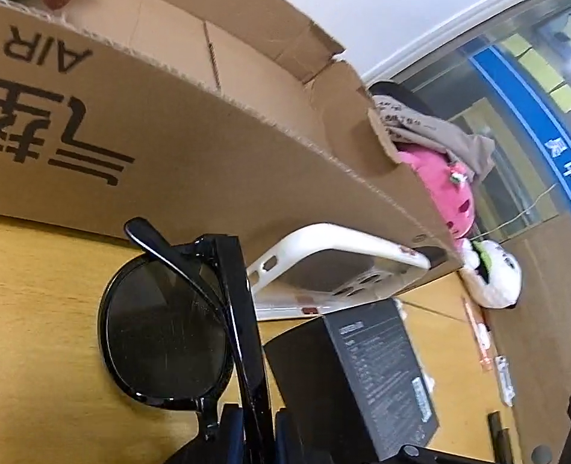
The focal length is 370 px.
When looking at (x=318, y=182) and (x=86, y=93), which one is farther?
(x=318, y=182)

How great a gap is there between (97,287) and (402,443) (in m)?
0.165

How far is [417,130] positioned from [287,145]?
2.072ft

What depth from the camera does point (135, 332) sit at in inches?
4.32

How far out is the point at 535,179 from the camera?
2.588 ft

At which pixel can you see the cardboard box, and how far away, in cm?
(137, 142), 10.6 cm

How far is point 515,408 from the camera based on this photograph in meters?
0.679

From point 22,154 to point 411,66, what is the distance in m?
1.132

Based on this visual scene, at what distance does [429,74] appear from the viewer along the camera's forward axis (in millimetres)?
1008

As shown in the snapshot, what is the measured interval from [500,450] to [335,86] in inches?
22.65

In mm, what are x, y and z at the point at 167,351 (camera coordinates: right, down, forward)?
(-38, 38, 111)

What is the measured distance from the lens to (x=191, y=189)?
0.134 metres

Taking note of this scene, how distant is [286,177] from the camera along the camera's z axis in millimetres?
142

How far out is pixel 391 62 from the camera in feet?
3.248

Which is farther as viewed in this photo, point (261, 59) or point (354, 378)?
point (261, 59)

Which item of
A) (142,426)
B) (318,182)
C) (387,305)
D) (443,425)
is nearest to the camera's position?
(142,426)

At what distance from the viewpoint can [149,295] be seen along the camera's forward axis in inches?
4.42

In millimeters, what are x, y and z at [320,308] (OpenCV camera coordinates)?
(23, 49, 237)
